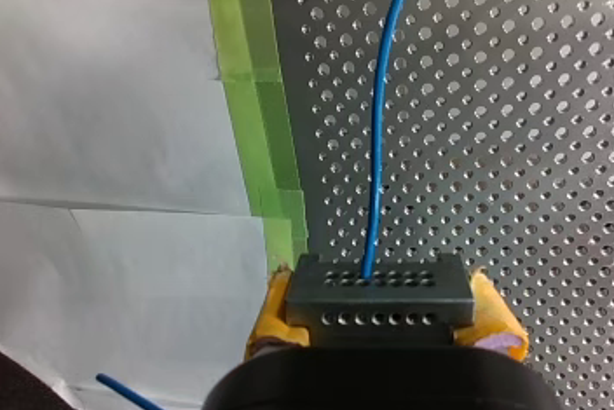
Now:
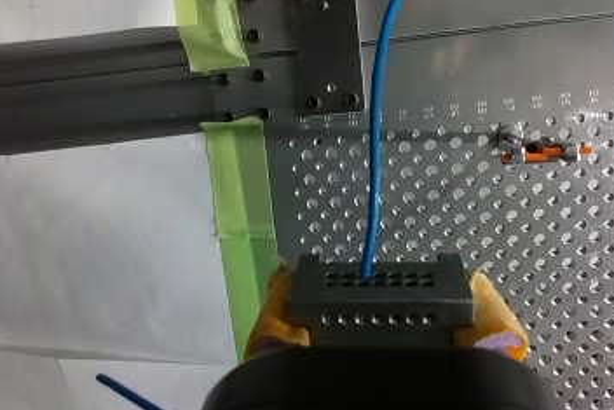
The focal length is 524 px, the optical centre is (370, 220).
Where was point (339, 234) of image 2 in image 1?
[350, 77]
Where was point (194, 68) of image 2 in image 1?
out of view
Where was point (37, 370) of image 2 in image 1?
[52, 222]
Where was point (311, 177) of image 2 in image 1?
[319, 11]
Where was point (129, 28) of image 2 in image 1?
out of view
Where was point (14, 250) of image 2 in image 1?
[13, 99]
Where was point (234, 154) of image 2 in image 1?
out of view
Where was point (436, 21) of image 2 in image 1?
out of view
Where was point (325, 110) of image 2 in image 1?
out of view
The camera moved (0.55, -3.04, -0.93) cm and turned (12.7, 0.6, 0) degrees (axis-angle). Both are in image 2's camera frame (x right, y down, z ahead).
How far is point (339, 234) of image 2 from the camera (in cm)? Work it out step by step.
Same point in image 1: (350, 77)
Lens distortion: small
Without the rotation = (350, 77) rotated by (-12.7, -0.6, 0) degrees = (345, 196)
Shift in y = 196 - 234 = -38 px
Pixels from centre = 196 - 220 = -24 px
Depth = (focal length * move down - pixels from centre * move ahead) / shift = (524 * (-3.04) - (-24) * (-0.93)) / (-38) = (-1592.96 - 22.32) / (-38) = -1615.28 / (-38) = 42.5 cm
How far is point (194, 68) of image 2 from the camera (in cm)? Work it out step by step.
Same point in image 1: out of view, so can't triangulate
Estimated depth ~ 42.4 cm
